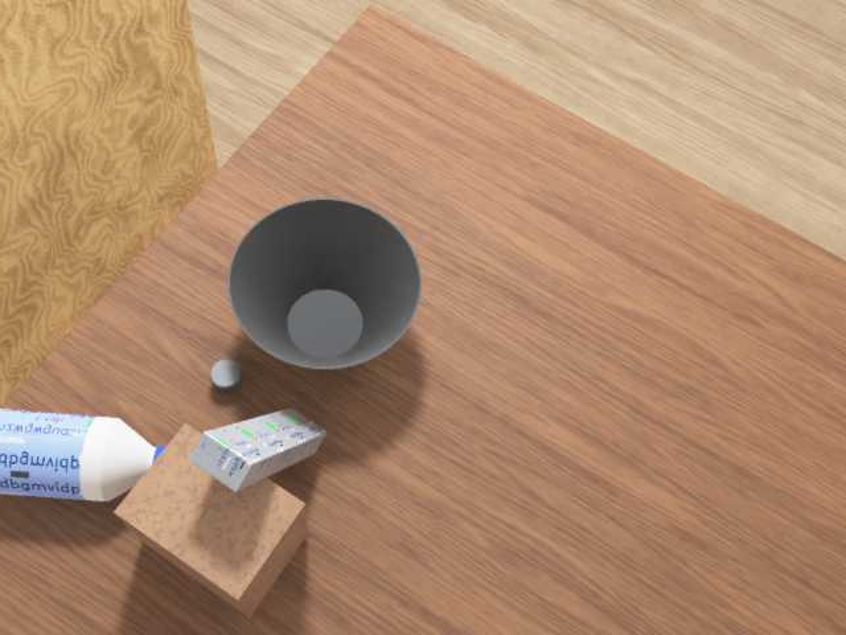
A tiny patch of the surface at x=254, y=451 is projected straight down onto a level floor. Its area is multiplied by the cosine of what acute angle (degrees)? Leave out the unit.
61
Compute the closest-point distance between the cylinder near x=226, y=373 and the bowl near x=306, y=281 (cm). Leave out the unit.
4.0
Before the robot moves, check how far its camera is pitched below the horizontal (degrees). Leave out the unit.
64
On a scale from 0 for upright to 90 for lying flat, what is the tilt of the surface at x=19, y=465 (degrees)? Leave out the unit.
58
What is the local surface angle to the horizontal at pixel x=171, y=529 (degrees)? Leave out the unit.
0
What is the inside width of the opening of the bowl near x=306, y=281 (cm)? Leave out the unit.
16.6
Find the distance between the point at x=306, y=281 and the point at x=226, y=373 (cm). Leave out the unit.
12.2
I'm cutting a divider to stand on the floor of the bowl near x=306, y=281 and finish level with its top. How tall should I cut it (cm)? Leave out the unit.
9.0
